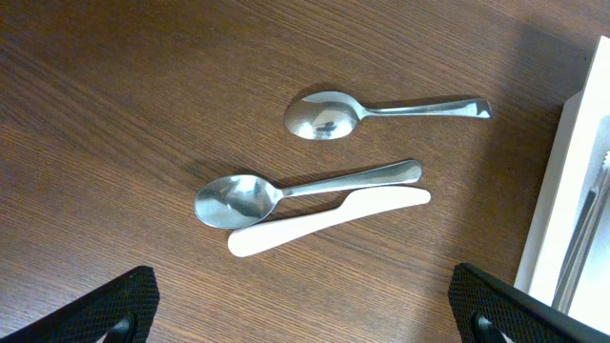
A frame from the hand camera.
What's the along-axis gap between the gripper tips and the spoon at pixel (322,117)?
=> Still 19cm.
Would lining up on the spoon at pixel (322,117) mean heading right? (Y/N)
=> Y.
